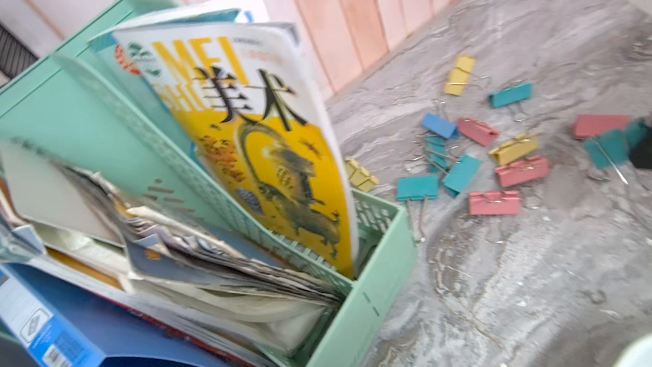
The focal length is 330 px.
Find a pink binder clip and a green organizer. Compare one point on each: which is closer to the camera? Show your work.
Pink binder clip: pixel (531, 168), depth ~ 36.1 cm
Green organizer: pixel (61, 106), depth ~ 28.1 cm
Depths: 28.1 < 36.1
Closer: green organizer
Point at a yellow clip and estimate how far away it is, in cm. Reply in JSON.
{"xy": [461, 71], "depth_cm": 46.0}
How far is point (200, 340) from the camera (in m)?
0.239
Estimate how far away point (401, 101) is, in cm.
51.3
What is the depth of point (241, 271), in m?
0.219
